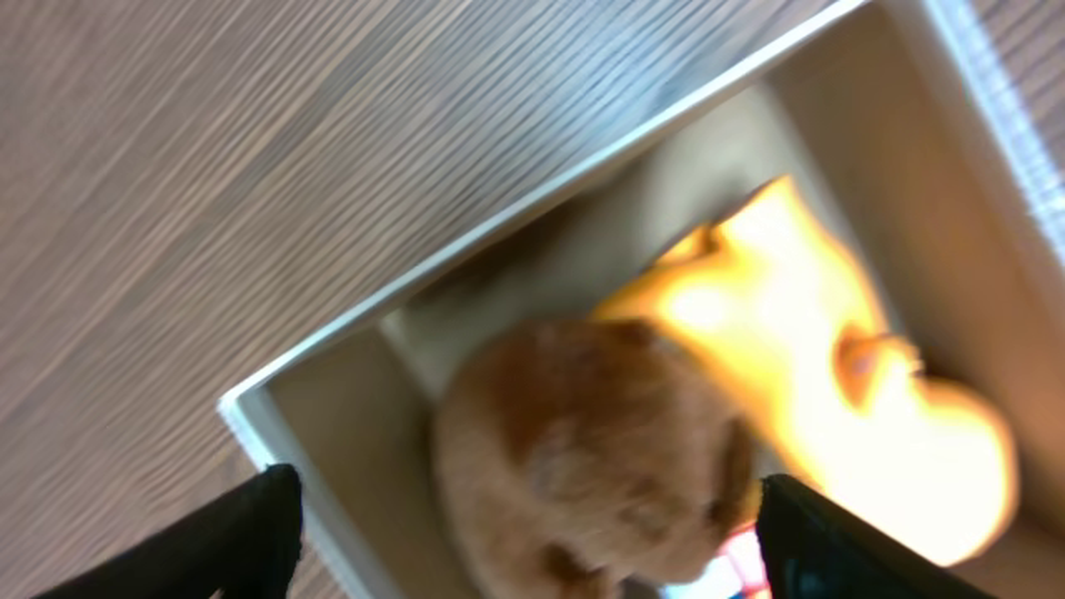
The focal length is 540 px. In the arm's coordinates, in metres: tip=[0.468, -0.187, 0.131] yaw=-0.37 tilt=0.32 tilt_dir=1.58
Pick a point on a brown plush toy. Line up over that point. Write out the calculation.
Brown plush toy: pixel (593, 441)
Where the gripper would land: (552, 402)
Error right in the image ≈ 0.011 m
Error up in the image ≈ -0.008 m
Image right, in the arm's axes = (cos(yaw), sin(yaw)) = (cos(-0.37), sin(-0.37)) = (0.932, -0.362)
Image up, in the arm's axes = (-sin(yaw), cos(yaw)) = (0.362, 0.932)
Move = error right × image right + error up × image up = 0.011 × (0.932, -0.362) + (-0.008) × (0.362, 0.932) = (0.007, -0.011) m
New position = tip + move = (0.468, -0.187) + (0.007, -0.011) = (0.475, -0.198) m
Distance to move = √(0.007² + (-0.011)²) = 0.013 m
Lined up before the move (within 0.02 m)? 0.013 < 0.02, so yes
